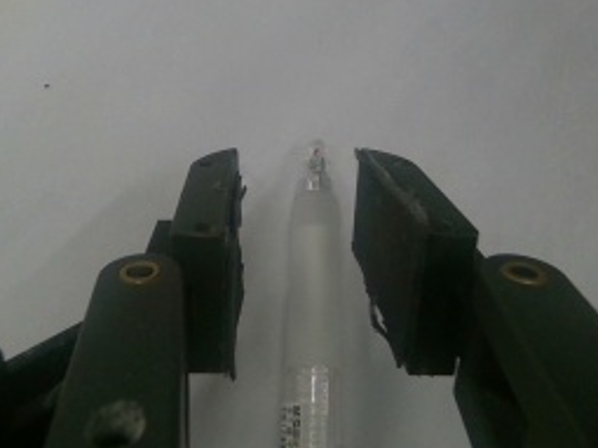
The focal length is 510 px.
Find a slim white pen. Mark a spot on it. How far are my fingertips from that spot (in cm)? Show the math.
Where the fingertips would meet: at (289, 219), depth ≈ 11.4 cm
Slim white pen: at (313, 360), depth ≈ 10.8 cm
Forward = object depth − fingertip depth = 10.8 − 11.4 = -0.6 cm
Right of the fingertips ≈ 0.5 cm
Down from the fingertips ≈ 3.0 cm
Straight-line distance = √(forward² + right² + down²) = √((-0.6)² + 0.5² + 3.0²) = 3.1 cm
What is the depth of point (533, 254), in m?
0.12
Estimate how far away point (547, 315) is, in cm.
6.3
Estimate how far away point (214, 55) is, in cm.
14.9
